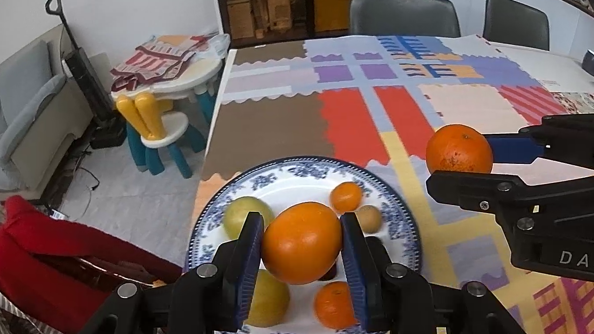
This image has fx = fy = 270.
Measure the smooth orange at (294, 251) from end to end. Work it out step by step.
True span: about 3.7 cm
Endpoints: (273, 275), (332, 210)
Apparent span = sqrt((332 - 273)^2 + (275 - 210)^2) = 88 px
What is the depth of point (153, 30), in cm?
135.4
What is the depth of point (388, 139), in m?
0.350
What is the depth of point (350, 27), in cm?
66.7
